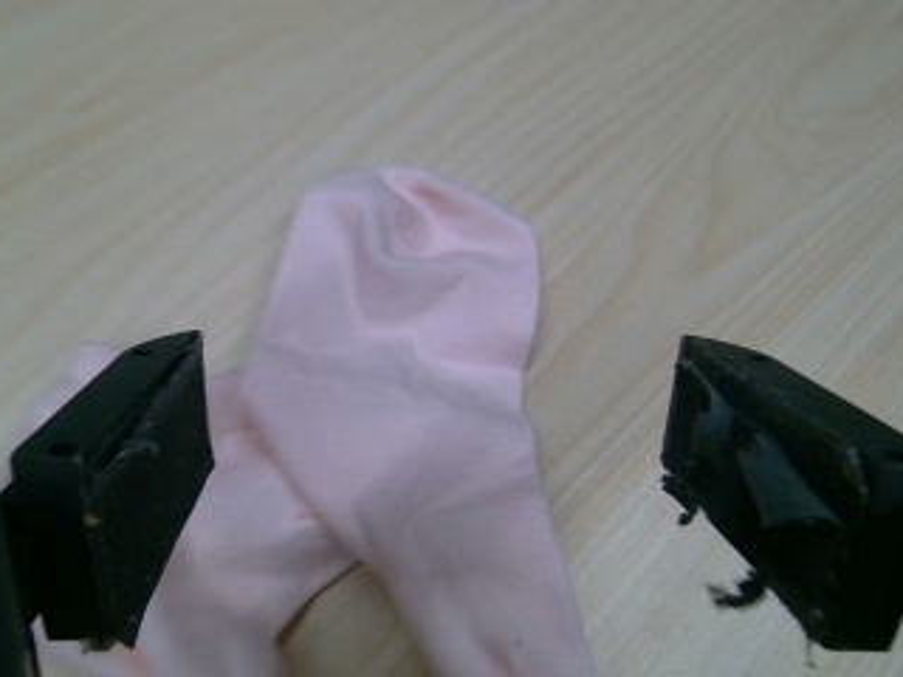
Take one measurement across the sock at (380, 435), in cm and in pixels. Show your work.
Actual size: about 7.5 cm
Edge pixels: (272, 450), (523, 417)
Size in the image = sqrt((523 - 272)^2 + (450 - 417)^2) = 253 px
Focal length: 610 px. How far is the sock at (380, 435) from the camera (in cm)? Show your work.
Distance from the camera = focal length * actual size / size in the image = 610 * 7.5 / 253 = 18.1 cm
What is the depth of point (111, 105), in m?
0.23
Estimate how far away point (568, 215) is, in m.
0.22
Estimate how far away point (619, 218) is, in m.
0.22
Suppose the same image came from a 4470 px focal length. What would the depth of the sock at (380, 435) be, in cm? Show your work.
Distance from the camera = focal length * actual size / size in the image = 4470 * 7.5 / 253 = 132.5 cm
